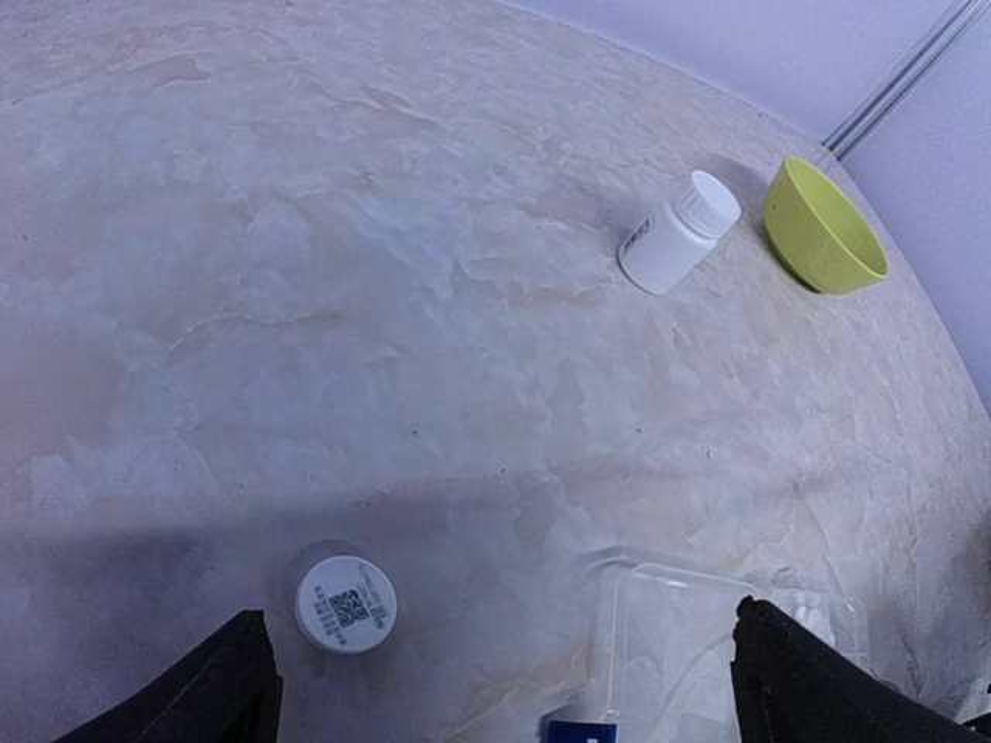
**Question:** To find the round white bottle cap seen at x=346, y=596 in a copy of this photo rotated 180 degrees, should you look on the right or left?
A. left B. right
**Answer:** B

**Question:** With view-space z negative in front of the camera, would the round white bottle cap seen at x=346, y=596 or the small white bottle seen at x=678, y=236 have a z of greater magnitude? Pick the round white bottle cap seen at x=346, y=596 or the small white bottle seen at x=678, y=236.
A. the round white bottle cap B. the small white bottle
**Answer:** B

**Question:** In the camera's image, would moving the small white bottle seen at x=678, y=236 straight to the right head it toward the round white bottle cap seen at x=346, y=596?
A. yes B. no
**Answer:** B

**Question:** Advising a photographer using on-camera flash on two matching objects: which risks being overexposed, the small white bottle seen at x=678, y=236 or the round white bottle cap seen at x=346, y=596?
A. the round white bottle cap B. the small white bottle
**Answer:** A

